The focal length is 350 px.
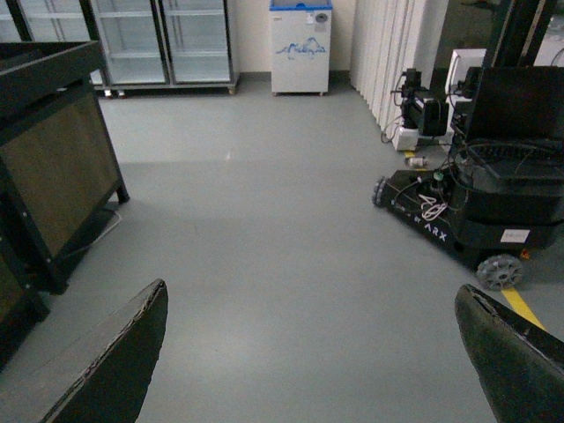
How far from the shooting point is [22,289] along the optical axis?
3.504 ft

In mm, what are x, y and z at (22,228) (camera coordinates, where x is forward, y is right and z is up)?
(1074, -803, -40)

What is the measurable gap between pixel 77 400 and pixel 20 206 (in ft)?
4.091

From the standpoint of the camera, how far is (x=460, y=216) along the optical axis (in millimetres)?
1153

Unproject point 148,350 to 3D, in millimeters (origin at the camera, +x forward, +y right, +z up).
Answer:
(87, -33, -34)

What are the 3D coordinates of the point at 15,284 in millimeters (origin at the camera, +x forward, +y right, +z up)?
(1046, -803, -206)

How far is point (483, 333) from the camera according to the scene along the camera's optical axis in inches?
3.44

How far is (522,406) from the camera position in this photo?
7.6cm

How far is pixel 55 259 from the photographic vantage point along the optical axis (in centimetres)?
120.3

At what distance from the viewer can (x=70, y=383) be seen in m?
0.063

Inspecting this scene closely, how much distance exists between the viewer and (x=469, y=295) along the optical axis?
0.094 metres

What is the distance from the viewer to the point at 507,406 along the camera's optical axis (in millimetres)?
81

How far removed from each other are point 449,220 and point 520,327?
4.274ft

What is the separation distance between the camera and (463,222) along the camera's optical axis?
3.755ft
